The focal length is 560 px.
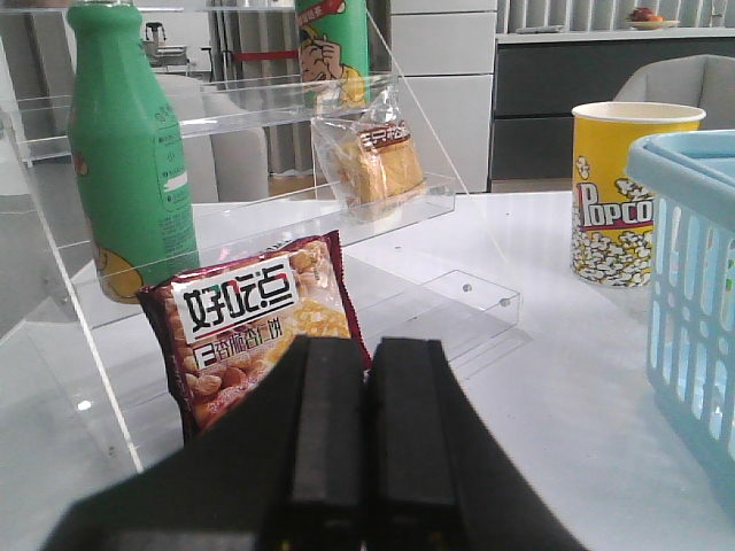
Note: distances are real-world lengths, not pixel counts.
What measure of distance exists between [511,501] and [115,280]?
1.110 ft

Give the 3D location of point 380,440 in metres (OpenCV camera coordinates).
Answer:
(0.002, 0.027, 0.081)

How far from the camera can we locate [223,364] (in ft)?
1.13

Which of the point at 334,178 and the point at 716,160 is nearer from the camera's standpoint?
the point at 716,160

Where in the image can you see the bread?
(373,167)

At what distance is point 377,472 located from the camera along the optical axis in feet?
0.25

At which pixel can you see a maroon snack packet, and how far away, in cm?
(247,333), 35.4 cm

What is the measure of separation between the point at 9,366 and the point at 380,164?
0.36 m

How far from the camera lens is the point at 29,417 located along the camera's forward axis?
0.42 m

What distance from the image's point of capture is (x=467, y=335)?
514mm

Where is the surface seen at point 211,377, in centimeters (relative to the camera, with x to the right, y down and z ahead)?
(-9.4, 7.6, 34.0)

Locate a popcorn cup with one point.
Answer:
(620, 189)

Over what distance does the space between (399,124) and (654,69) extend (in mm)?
1388

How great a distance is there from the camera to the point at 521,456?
37.0 cm

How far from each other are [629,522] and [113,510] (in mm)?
335

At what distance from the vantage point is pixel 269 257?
36.9 cm

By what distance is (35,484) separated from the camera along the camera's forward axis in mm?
359

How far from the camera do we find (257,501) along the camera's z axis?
65 mm

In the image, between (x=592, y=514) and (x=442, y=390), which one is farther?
(x=592, y=514)

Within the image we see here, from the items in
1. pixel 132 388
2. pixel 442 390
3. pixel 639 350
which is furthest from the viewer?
pixel 639 350

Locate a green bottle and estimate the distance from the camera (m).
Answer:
(128,150), 0.333 m
